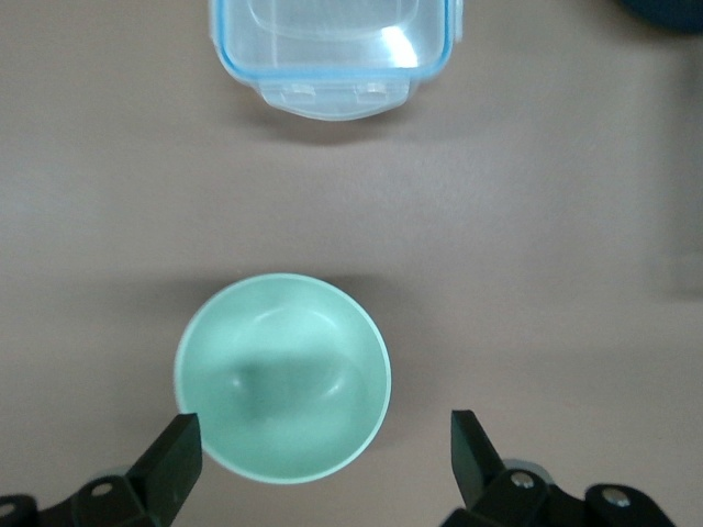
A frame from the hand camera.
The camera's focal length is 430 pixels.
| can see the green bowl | yes |
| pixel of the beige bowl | no beige bowl in this image |
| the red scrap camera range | not in frame |
